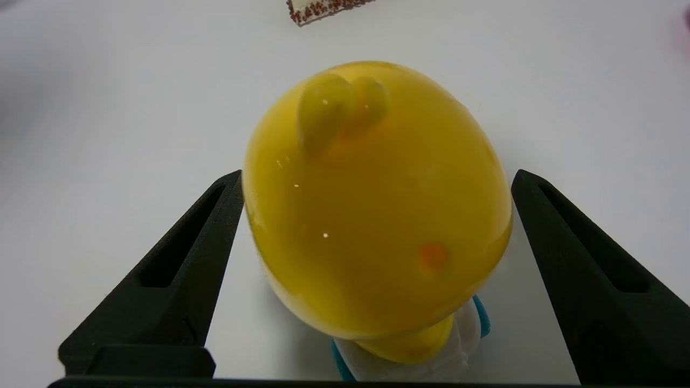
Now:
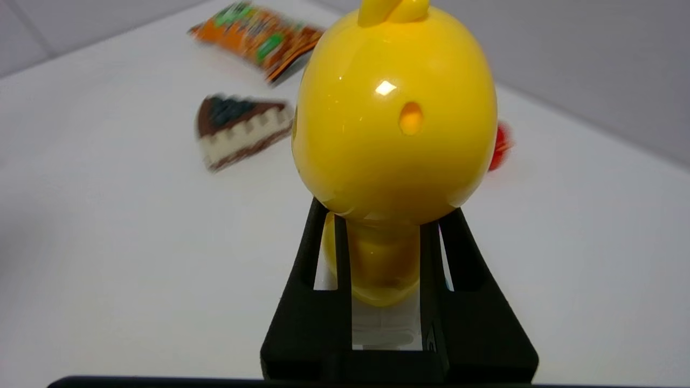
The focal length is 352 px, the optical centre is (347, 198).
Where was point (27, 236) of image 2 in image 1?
[67, 85]
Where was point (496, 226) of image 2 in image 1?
out of view
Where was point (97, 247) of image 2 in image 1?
[148, 110]
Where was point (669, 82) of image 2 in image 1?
out of view
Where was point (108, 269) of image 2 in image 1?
[160, 140]
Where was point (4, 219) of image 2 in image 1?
[42, 60]
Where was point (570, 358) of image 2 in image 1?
out of view
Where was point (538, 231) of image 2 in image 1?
out of view
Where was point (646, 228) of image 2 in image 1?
out of view
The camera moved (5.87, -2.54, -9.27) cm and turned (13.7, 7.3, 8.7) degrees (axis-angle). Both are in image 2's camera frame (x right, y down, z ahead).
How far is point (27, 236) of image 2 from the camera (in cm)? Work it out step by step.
Same point in image 1: (67, 85)
Lens distortion: small
With the camera's turn undone = (67, 85) rotated by (-13.7, -7.3, -8.7) degrees = (-12, 215)
Parallax in x = -12 - 27 = -39 px
Pixels from centre = -12 - 347 = -359 px
Depth = (focal length × move right - pixels from centre × move ahead) / parallax = (352 × 5.87 - (-359) × (-9.27)) / (-39) = (2066.24 - 3327.93) / (-39) = -1261.69 / (-39) = 32.4 cm
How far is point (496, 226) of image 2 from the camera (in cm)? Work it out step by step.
Same point in image 1: out of view, so can't triangulate
Depth by eye ≈ 29.6 cm
